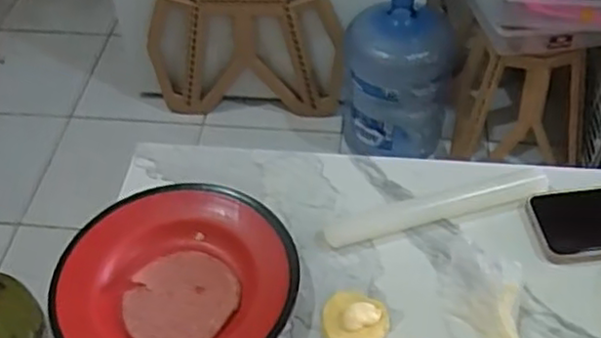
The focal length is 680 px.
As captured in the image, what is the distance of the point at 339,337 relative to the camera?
22.53 inches

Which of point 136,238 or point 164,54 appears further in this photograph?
point 164,54

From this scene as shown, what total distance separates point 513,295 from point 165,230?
32.1 cm

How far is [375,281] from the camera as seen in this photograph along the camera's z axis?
0.620 m

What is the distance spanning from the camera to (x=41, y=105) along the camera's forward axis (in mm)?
2114

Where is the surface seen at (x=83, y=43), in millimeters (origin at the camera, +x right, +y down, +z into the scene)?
(-723, -417, 2259)

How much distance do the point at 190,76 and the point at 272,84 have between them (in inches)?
9.18

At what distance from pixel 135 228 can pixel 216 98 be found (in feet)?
4.511

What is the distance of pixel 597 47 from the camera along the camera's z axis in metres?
1.627

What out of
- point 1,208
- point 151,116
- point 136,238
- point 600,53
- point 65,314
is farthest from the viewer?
point 151,116

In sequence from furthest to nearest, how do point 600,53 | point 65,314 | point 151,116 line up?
point 151,116 > point 600,53 > point 65,314

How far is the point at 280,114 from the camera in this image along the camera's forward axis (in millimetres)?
1974

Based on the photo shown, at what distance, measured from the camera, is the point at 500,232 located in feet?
2.132

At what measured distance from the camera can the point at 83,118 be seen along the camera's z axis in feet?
6.559

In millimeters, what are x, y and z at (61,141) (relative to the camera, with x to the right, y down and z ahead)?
(-688, -80, 1947)

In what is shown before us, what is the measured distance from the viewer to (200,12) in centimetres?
178.9

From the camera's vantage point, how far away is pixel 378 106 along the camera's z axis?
5.614 feet

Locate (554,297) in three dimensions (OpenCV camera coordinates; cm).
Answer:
(22.4, 11.3, 60.1)

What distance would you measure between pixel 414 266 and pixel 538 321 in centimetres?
11.6

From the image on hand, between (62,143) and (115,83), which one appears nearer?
(62,143)

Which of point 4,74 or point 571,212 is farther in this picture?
point 4,74

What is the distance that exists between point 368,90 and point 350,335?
1.176 metres

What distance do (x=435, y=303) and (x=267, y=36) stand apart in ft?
4.410
